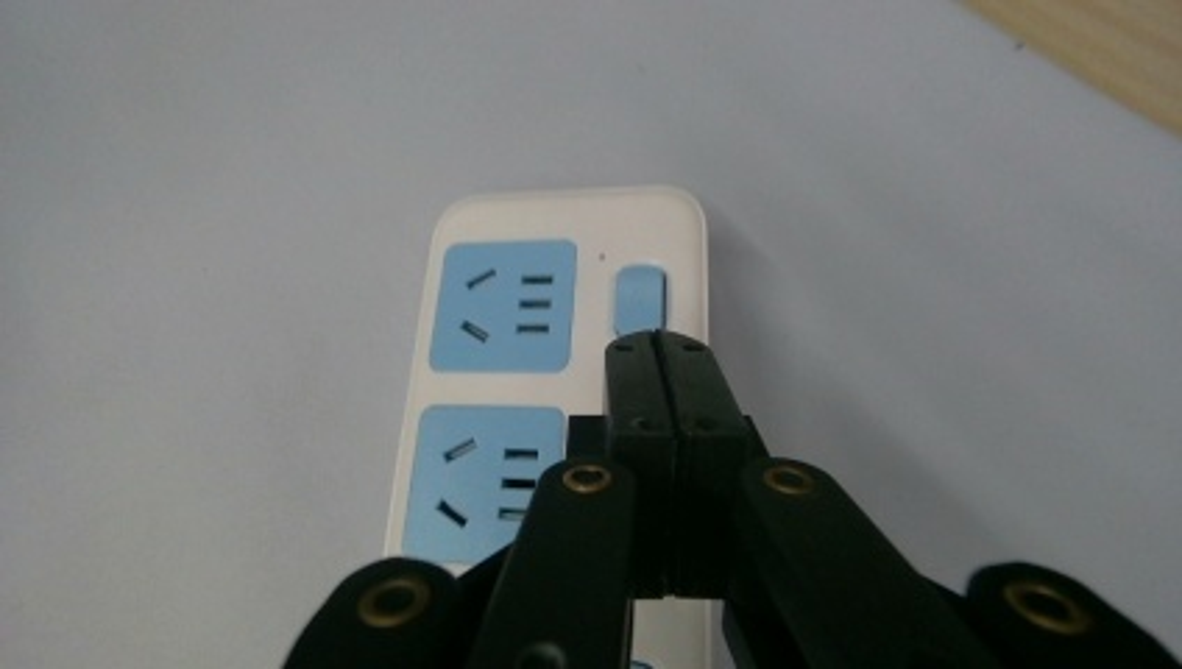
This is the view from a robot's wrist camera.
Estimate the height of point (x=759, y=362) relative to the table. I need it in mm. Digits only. 0
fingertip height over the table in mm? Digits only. 51
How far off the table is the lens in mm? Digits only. 159
